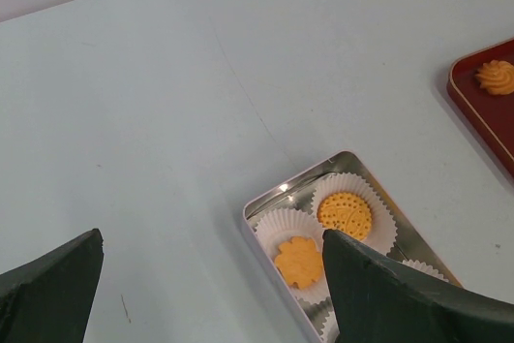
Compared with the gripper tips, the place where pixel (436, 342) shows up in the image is lower.
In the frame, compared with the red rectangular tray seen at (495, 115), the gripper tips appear lower.
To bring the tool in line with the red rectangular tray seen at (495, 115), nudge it right.
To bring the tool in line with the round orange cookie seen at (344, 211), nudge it right.
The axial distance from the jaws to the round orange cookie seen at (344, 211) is 12.1 cm.
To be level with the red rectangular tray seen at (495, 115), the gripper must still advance 22.4 cm.
